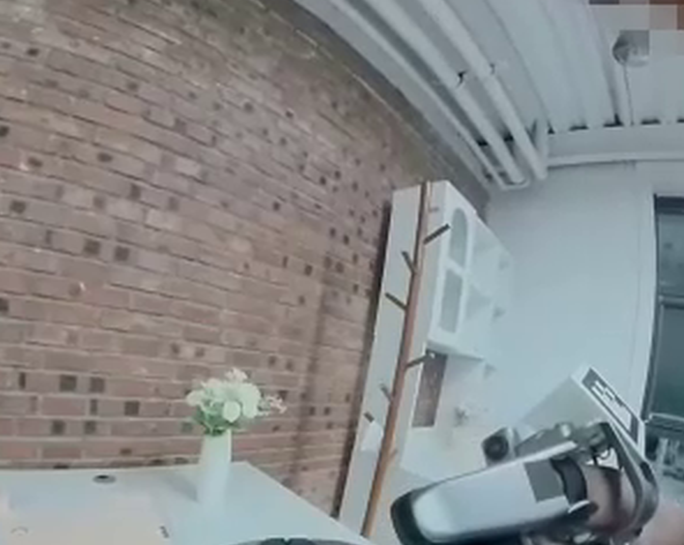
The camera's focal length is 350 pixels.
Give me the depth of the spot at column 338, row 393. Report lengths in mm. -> 1417 mm
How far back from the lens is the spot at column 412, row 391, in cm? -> 128 cm
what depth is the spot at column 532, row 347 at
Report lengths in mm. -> 2184 mm
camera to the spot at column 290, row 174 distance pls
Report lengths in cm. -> 130 cm
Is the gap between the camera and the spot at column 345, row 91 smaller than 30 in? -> no
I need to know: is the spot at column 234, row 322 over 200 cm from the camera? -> no
